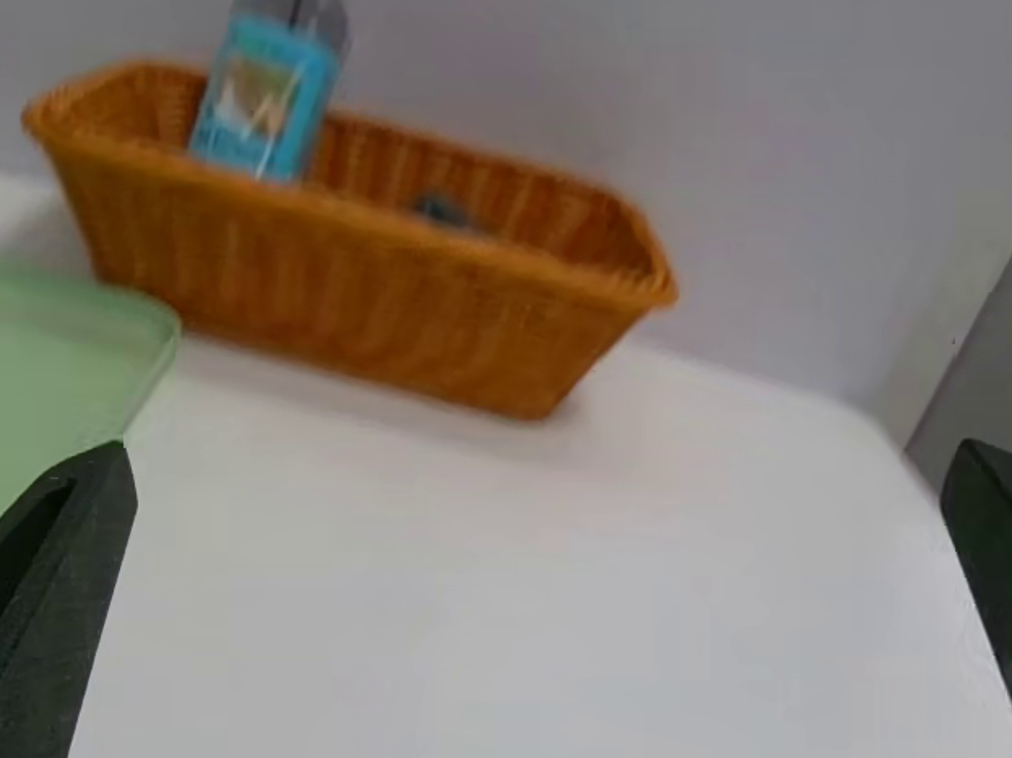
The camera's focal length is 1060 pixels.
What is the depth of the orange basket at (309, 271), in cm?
44.5
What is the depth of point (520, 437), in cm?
49.6
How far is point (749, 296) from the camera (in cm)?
65.4
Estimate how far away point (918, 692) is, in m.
0.400
